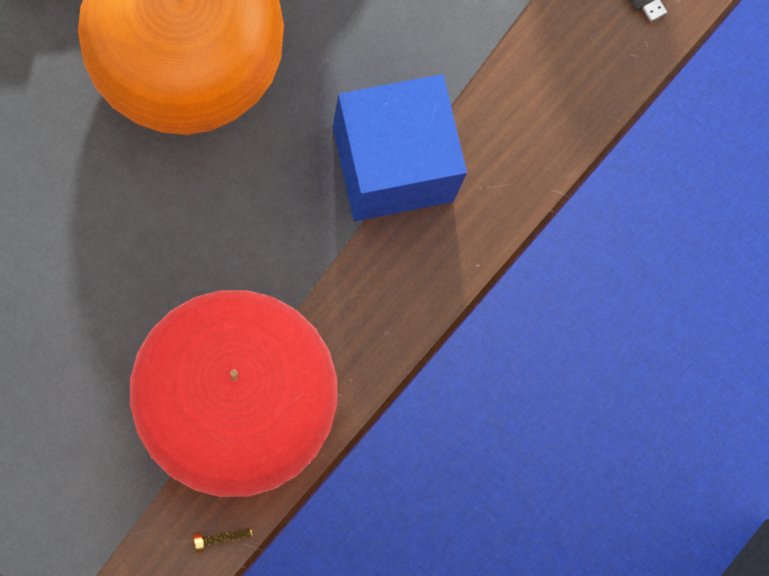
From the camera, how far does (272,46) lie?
2.207ft

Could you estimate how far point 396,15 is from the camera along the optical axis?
732 mm

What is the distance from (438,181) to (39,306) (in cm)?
16.0

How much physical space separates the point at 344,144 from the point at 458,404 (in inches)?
36.23

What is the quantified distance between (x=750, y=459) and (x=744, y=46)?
0.385 meters

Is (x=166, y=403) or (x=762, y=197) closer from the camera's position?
(x=166, y=403)

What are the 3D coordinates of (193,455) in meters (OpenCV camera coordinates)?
(-0.066, 0.058, 0.631)

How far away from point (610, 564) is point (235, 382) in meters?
1.003

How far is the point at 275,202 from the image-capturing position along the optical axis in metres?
0.712

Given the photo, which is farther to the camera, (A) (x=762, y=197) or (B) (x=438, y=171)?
(A) (x=762, y=197)

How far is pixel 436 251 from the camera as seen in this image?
71.4 cm

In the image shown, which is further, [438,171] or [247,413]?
[438,171]

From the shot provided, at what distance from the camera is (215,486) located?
0.640m

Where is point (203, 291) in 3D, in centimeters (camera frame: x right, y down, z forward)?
(-7.0, 0.1, 70.2)

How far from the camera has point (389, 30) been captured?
0.731 metres

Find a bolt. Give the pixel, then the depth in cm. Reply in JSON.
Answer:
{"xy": [217, 538], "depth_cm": 67.8}

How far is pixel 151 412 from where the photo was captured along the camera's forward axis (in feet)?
2.080

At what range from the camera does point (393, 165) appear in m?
0.675
